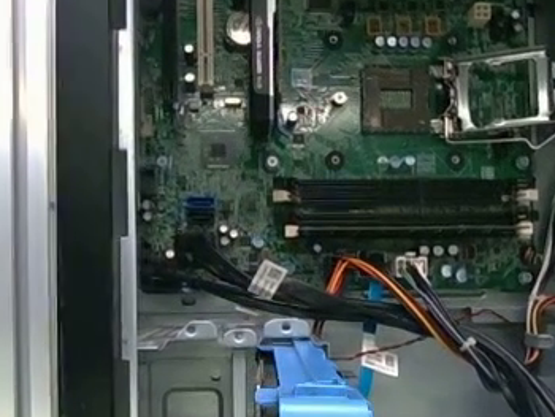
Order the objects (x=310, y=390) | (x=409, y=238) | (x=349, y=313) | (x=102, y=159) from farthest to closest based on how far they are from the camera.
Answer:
(x=409, y=238)
(x=349, y=313)
(x=102, y=159)
(x=310, y=390)

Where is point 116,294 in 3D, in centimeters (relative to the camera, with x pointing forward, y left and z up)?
(22.1, 5.7, -3.1)

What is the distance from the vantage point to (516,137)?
39.0 centimetres

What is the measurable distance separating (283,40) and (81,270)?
0.232m

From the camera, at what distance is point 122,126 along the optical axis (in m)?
0.233

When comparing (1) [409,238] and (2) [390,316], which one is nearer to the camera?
(2) [390,316]

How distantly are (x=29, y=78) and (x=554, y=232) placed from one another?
13.53 inches

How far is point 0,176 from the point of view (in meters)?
0.397

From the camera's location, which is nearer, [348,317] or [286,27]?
[348,317]

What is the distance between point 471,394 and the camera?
1.301 feet

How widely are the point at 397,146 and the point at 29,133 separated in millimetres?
231

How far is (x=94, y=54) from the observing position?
229mm

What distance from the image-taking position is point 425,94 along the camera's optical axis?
15.70 inches

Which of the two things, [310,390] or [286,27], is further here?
[286,27]

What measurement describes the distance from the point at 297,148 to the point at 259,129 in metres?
0.056

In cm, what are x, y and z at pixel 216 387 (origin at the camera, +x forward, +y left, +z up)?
(38.2, 3.8, -11.1)

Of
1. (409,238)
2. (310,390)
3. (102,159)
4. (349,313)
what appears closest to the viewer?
(310,390)

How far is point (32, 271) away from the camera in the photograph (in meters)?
0.390

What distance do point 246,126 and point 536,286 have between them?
0.201 meters

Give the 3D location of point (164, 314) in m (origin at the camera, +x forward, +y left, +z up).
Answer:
(0.378, 0.069, -0.065)

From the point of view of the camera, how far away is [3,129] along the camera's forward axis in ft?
1.315

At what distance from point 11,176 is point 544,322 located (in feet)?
1.110

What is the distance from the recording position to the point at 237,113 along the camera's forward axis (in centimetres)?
39.1
